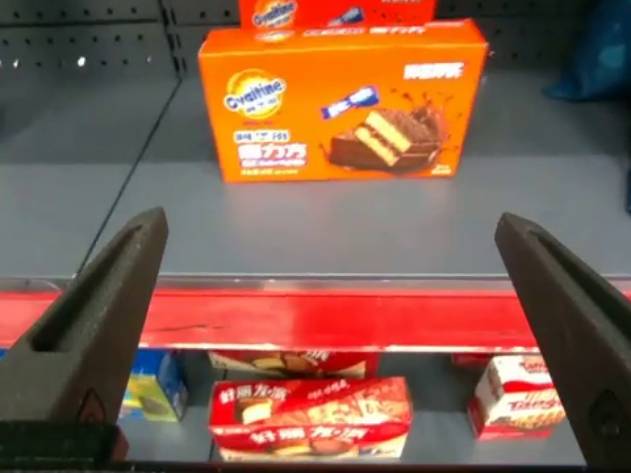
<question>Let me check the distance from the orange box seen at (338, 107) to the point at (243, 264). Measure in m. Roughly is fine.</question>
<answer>0.12 m</answer>
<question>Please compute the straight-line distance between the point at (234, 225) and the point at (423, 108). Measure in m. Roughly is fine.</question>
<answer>0.14 m</answer>
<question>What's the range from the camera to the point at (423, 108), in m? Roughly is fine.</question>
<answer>0.27 m</answer>
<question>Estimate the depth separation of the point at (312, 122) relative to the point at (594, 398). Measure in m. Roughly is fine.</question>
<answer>0.20 m</answer>
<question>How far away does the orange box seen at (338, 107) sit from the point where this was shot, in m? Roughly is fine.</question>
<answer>0.27 m</answer>
